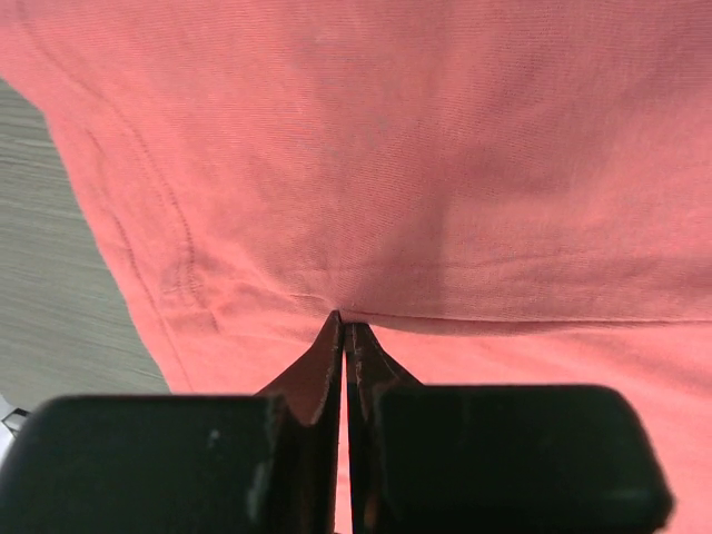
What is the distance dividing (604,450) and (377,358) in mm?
71

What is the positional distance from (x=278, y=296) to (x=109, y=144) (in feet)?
0.29

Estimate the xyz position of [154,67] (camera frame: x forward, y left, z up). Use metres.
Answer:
(0.140, 0.066, 0.065)

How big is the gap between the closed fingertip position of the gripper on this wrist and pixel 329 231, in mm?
33

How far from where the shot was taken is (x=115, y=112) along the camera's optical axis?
15.8 cm

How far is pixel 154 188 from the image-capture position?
6.87 inches

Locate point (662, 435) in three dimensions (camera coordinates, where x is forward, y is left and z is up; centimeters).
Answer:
(15.9, -11.3, -6.1)

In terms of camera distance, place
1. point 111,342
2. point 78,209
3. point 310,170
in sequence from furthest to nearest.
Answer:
point 111,342
point 78,209
point 310,170

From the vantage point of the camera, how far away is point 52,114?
0.17 meters

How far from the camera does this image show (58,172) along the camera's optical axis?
0.20m

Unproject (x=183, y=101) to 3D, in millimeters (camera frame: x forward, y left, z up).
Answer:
(146, 59, 57)

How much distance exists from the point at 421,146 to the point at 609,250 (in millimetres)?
64

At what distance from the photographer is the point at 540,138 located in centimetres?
11.8

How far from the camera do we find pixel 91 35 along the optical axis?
0.14 m

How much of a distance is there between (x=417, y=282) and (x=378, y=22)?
0.272 ft

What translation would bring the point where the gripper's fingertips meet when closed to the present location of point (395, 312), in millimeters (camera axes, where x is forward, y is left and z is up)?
(18, -18, 2)

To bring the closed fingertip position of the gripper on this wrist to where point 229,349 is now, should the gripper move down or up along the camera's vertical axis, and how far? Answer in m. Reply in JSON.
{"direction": "down", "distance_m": 0.022}

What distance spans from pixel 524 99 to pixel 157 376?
25.9 centimetres

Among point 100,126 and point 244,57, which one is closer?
point 244,57

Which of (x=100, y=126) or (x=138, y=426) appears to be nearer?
(x=138, y=426)

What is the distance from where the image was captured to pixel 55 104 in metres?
0.16

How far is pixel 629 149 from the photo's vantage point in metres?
0.11

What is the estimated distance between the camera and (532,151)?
0.12m

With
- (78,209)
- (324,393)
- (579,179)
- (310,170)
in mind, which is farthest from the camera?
(78,209)

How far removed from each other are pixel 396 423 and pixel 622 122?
11.2 cm

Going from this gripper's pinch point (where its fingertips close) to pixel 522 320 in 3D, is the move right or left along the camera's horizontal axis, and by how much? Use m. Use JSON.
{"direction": "right", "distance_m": 0.061}
